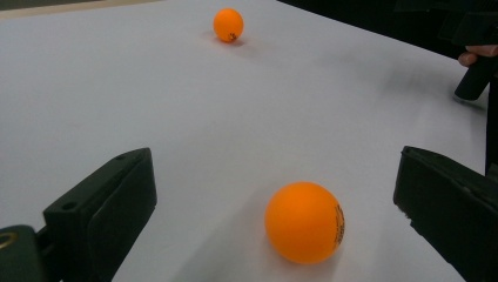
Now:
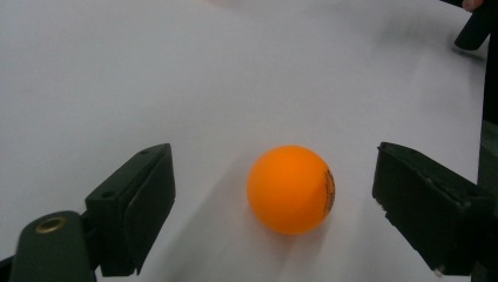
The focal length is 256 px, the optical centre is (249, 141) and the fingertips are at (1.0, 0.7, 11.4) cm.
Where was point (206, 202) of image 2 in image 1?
[222, 232]
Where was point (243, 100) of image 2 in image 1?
[259, 139]
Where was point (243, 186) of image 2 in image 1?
[258, 218]
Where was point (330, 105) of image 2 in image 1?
[340, 146]
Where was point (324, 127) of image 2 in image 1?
[335, 166]
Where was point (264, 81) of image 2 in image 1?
[279, 122]
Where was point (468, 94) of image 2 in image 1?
[470, 140]
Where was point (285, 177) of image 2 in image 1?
[299, 209]
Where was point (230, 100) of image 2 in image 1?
[247, 139]
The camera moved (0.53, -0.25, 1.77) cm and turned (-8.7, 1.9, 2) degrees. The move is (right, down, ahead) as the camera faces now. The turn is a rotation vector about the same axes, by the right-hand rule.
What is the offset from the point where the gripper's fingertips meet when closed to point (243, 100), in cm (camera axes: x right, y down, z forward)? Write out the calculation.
Match in image 1: (259, 139)
Lens distortion: small
Without the rotation = (259, 139) rotated by (8.7, -1.9, -2) degrees = (250, 100)
Parallax in x = 250 - 243 = 7 px, too small to triangulate
Depth ≈ 18.7 cm
Right of the camera = (x - centre x) · depth / focal length = (243 - 249) · 18.7 / 256 = -0.4 cm
Down from the camera = (y - centre y) · depth / focal length = (100 - 141) · 18.7 / 256 = -3.0 cm
Offset = (right, down, depth) - fingertips = (-0.4, -3.0, 18.7) - (1.0, 0.7, 11.4) = (-1.4, -3.7, 7.3) cm
Between the fingers? no
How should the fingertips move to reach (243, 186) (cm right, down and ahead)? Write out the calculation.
Match in image 1: (258, 218)
Lens distortion: small
Without the rotation = (258, 218) rotated by (8.7, -1.9, -2) degrees = (251, 177)
Parallax in y = 177 - 186 = -9 px, too small to triangulate
Depth ≈ 14.2 cm
Right of the camera = (x - centre x) · depth / focal length = (243 - 249) · 14.2 / 256 = -0.3 cm
Down from the camera = (y - centre y) · depth / focal length = (186 - 141) · 14.2 / 256 = 2.5 cm
Offset = (right, down, depth) - fingertips = (-0.3, 2.5, 14.2) - (1.0, 0.7, 11.4) = (-1.3, 1.8, 2.8) cm
Between the fingers? no
